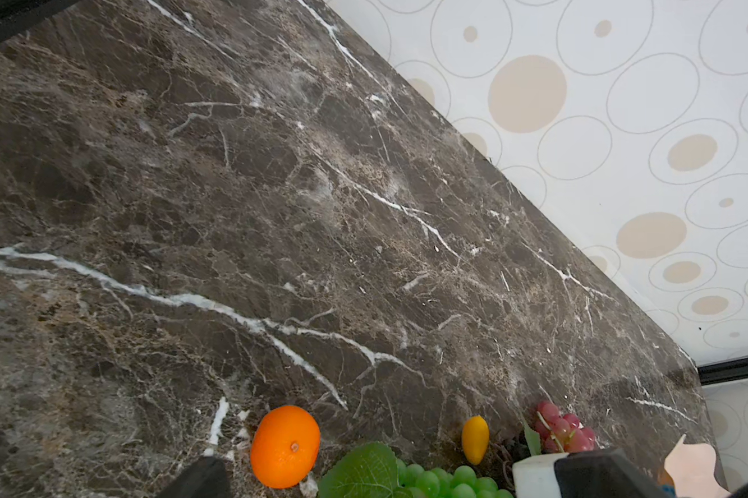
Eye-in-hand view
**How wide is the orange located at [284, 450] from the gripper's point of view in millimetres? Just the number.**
40

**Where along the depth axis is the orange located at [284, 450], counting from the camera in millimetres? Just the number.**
229

